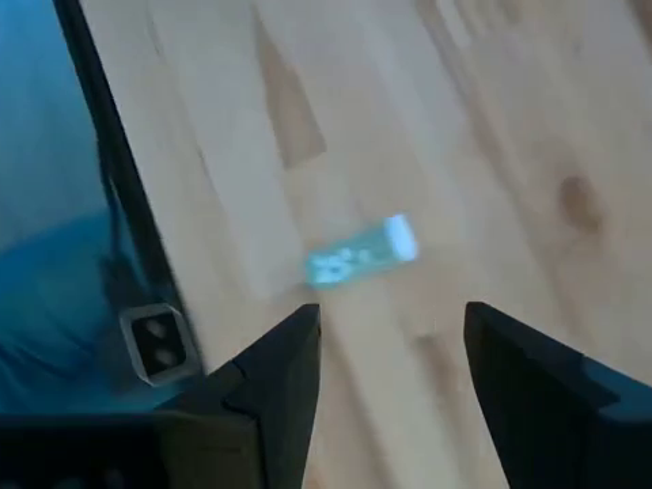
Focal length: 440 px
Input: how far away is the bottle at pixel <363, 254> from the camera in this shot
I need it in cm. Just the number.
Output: 25.0
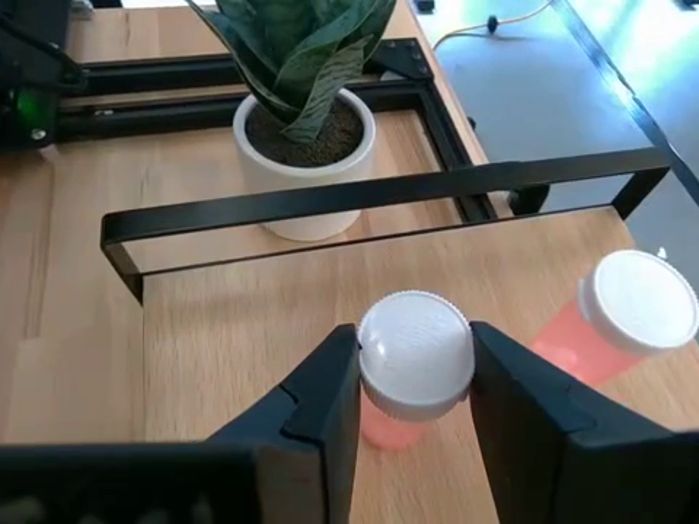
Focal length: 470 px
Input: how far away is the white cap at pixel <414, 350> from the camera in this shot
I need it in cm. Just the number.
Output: 10.1
